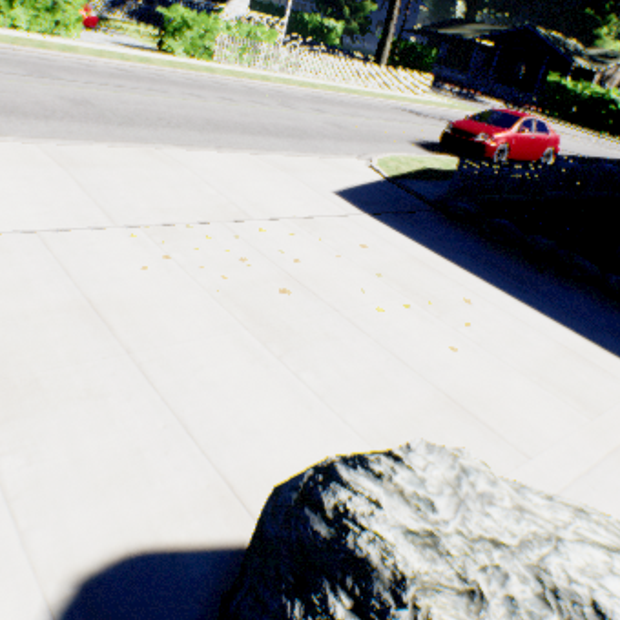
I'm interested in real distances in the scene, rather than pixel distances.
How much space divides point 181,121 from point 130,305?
28.2 ft

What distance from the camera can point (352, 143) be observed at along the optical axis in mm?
15757

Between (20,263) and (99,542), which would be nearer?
(99,542)

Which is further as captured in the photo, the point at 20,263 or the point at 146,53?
the point at 146,53

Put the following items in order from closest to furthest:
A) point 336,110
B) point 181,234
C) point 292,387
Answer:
point 292,387 → point 181,234 → point 336,110

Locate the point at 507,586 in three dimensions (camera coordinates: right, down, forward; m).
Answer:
(0.77, 1.05, 2.45)

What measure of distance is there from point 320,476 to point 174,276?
410 centimetres

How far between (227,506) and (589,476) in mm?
3177

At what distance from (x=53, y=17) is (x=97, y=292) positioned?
59.4 feet

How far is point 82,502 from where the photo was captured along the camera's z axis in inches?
146

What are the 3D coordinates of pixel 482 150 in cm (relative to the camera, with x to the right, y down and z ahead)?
(512, -479, 1694)

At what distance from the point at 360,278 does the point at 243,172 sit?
3.90 meters

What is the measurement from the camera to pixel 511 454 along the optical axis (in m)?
5.21

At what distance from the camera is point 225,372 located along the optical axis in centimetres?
518

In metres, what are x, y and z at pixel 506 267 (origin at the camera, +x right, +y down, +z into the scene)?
(3.20, -0.74, 9.57)

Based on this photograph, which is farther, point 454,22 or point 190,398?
point 454,22

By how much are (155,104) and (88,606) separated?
12915 mm

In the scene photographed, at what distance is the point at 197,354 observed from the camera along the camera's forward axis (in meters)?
5.31

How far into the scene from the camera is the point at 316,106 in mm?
20169

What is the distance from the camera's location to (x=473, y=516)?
2704 mm

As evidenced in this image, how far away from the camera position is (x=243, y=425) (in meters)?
4.66

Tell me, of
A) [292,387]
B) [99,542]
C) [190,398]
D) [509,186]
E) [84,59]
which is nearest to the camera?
[99,542]

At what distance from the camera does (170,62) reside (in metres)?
20.5
